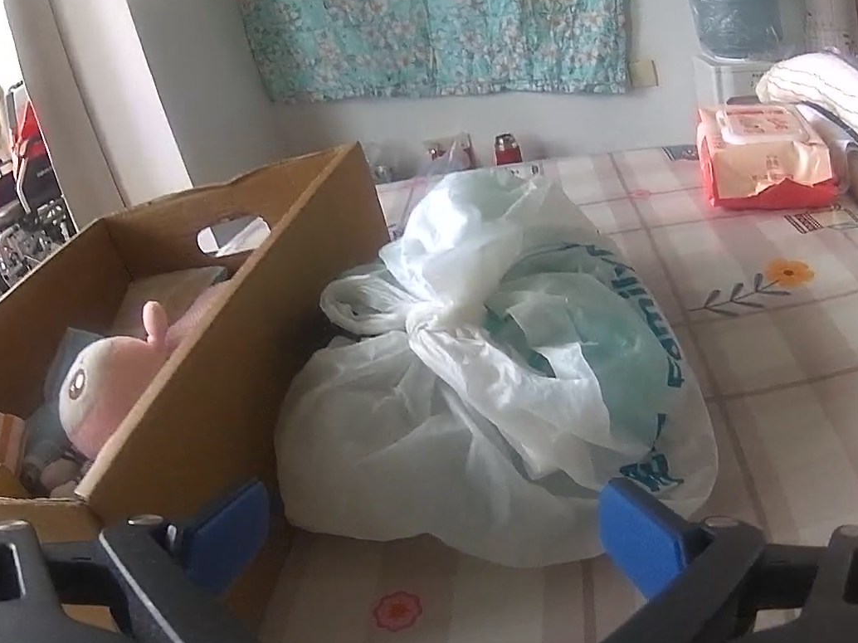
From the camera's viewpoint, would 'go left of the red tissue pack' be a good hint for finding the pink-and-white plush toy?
Yes.

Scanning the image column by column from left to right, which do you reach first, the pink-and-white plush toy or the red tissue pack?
The pink-and-white plush toy.

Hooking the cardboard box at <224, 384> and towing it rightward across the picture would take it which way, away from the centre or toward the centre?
Toward the centre.

